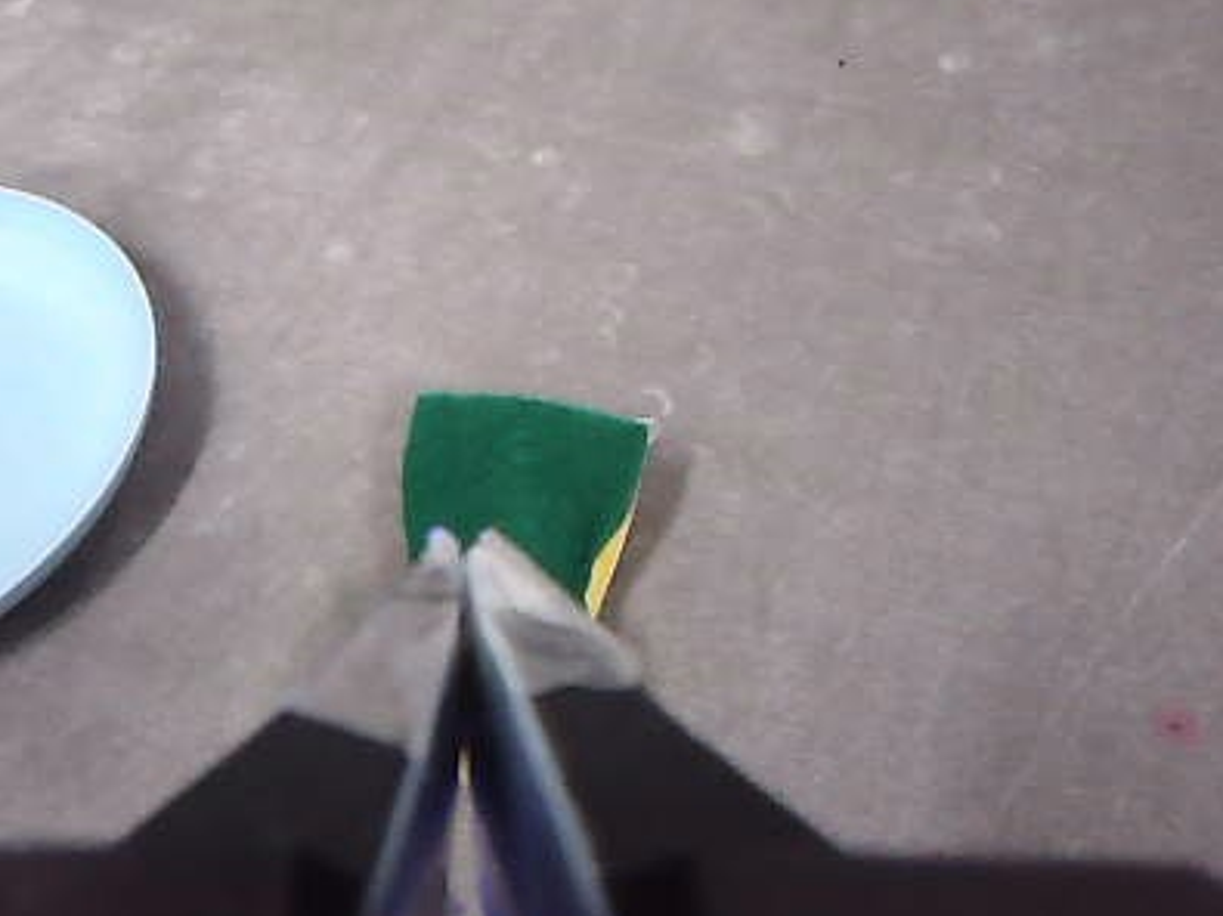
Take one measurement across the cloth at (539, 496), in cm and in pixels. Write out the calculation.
Real span ≈ 6.5 cm
Edge pixels: (402, 462), (633, 520)
Span in the image = sqrt((633 - 402)^2 + (520 - 462)^2) = 238 px
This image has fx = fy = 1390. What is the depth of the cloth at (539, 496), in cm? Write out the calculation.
Depth = focal length * real span / span in the image = 1390 * 6.5 / 238 = 38.0 cm
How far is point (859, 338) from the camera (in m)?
0.441
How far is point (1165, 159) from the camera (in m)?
0.484
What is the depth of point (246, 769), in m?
0.088
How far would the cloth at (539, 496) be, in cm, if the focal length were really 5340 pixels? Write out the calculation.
Depth = focal length * real span / span in the image = 5340 * 6.5 / 238 = 145.8 cm
